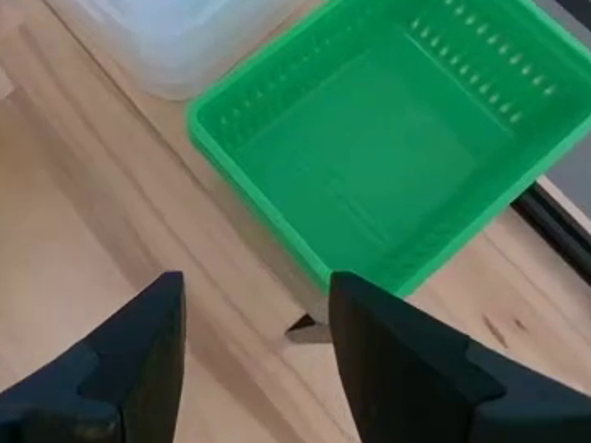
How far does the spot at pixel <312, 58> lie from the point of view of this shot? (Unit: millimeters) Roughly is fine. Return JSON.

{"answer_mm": 257}

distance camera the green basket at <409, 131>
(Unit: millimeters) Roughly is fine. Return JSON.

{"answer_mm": 286}

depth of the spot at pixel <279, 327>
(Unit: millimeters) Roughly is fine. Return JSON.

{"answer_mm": 424}

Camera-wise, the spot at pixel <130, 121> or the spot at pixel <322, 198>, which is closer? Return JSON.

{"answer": "spot at pixel <322, 198>"}

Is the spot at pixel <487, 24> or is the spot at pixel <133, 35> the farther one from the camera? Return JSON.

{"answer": "spot at pixel <487, 24>"}

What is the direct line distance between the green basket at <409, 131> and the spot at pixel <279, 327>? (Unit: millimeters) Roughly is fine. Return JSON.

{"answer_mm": 201}

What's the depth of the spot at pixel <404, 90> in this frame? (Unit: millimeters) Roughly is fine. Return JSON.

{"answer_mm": 290}

